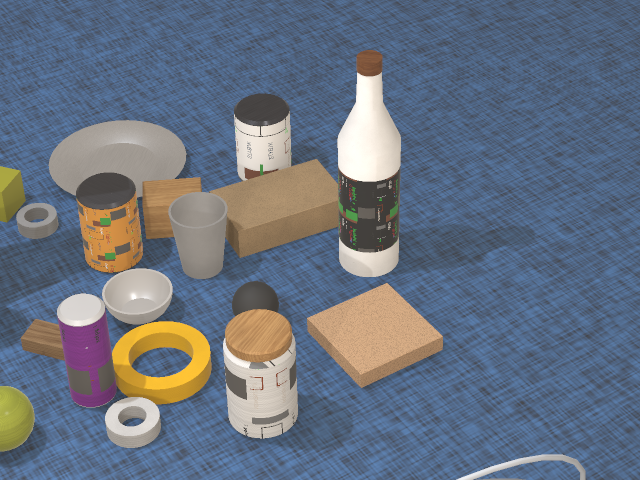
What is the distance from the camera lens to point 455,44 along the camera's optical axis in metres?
2.334

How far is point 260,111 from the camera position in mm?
2007

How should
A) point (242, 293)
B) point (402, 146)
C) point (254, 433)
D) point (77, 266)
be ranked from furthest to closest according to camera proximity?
point (402, 146), point (77, 266), point (242, 293), point (254, 433)

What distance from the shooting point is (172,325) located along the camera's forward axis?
5.946ft

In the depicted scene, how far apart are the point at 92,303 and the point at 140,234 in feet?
0.852

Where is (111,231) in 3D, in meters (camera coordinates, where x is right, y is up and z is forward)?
(-0.258, 0.010, 1.879)

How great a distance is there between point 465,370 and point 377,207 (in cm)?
22.6

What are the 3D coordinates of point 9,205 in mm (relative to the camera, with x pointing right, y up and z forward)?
(-410, 45, 2007)

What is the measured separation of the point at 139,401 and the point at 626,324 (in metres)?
0.591

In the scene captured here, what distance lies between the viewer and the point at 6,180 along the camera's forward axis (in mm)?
1999

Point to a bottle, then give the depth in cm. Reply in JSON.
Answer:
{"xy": [369, 177], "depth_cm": 181.3}

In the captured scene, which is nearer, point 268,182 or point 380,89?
point 380,89

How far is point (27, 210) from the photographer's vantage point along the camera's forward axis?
1.999 m

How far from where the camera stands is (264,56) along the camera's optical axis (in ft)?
7.603

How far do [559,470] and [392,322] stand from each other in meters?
0.279

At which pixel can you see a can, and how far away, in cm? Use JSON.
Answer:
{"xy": [109, 222], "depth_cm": 187.0}

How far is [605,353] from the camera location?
1797 mm

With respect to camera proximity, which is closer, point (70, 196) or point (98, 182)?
point (98, 182)

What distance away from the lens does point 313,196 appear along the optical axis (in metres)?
1.969
